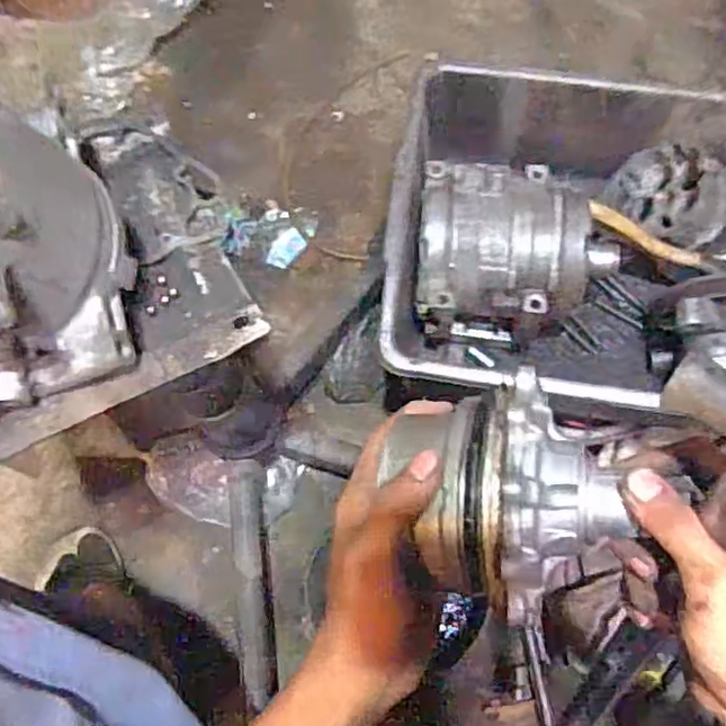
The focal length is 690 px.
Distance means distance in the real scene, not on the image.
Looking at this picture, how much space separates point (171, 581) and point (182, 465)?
0.132 metres

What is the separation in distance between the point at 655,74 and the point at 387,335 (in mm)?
715

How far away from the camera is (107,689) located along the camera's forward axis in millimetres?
379

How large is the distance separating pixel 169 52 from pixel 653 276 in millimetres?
713

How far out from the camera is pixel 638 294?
2.239 feet

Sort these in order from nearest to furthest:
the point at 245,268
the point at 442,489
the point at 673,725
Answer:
the point at 442,489
the point at 673,725
the point at 245,268

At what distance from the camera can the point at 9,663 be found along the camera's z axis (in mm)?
331

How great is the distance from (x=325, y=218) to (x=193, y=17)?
0.344m

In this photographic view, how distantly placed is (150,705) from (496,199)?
46.4cm

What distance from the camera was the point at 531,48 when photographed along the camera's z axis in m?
1.150

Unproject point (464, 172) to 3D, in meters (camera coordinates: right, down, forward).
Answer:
(0.091, -0.160, 0.641)

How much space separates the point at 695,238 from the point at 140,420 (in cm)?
60.6

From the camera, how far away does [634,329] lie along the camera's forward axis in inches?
26.53

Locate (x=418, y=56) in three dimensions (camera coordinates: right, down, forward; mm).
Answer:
(78, -397, 1006)

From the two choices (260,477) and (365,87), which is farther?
(365,87)

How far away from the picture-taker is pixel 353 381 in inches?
32.19

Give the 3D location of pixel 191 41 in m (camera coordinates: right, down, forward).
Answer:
(-0.224, -0.414, 1.023)

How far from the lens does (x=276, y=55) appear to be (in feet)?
3.406

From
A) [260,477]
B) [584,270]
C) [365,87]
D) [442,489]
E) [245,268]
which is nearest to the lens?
[442,489]

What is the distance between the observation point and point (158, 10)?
1.010 m

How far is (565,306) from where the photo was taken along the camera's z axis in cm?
60.1

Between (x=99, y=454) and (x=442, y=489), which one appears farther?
(x=99, y=454)

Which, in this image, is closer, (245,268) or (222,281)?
(222,281)
